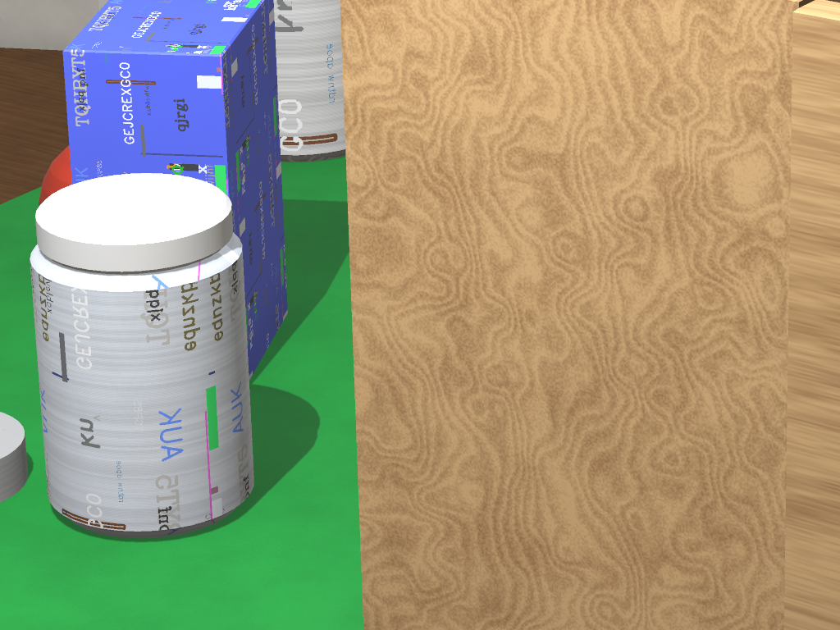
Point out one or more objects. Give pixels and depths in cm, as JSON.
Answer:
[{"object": "jar", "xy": [142, 354], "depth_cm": 133.3}]

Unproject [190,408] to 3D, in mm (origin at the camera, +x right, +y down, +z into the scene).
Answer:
(-90, 37, 1348)

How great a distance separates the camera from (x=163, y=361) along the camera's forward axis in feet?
4.384

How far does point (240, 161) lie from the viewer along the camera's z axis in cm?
147.8

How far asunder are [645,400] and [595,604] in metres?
0.084

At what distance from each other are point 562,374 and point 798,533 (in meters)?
0.100

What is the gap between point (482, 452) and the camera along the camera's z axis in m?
1.184

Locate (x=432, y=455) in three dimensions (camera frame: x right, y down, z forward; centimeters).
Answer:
(0.4, 4.9, 119.8)

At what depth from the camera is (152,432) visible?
134.6cm

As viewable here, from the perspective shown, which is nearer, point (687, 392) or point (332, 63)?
point (687, 392)

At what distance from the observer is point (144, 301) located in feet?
4.348

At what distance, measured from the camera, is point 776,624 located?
3.714ft

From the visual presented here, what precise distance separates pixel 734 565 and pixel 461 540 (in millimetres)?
113

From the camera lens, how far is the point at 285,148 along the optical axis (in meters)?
1.770

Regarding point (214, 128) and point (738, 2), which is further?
point (214, 128)

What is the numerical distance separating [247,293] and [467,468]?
0.331 m

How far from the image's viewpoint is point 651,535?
115.1 centimetres

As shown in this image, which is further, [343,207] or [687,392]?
[343,207]
